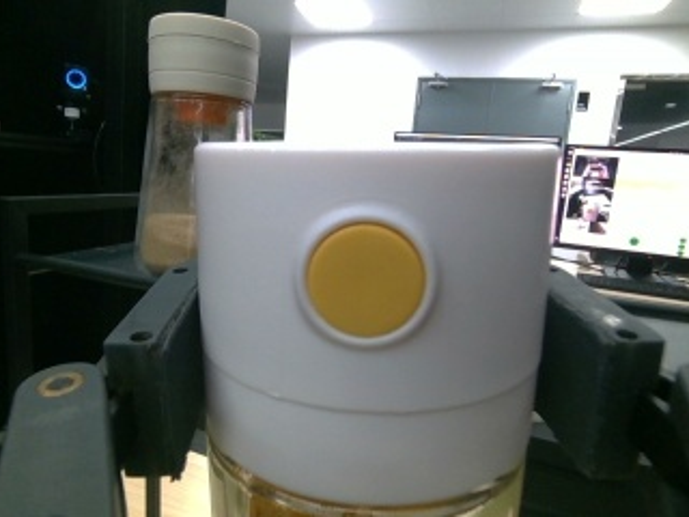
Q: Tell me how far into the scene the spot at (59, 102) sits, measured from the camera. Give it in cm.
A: Seen from the camera, the spot at (59, 102) lies at a depth of 135.8 centimetres.
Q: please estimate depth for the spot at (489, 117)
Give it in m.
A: The estimated depth of the spot at (489, 117) from the camera is 3.440 metres.
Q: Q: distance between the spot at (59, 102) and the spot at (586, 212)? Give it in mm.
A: A string stretched from the spot at (59, 102) to the spot at (586, 212) would measure 1737 millimetres.
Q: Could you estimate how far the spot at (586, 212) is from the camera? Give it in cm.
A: In camera coordinates, the spot at (586, 212) has a depth of 163.7 centimetres.
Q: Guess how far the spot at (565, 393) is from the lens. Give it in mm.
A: The spot at (565, 393) sits 80 millimetres from the camera.
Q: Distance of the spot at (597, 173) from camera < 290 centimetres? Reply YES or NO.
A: YES.
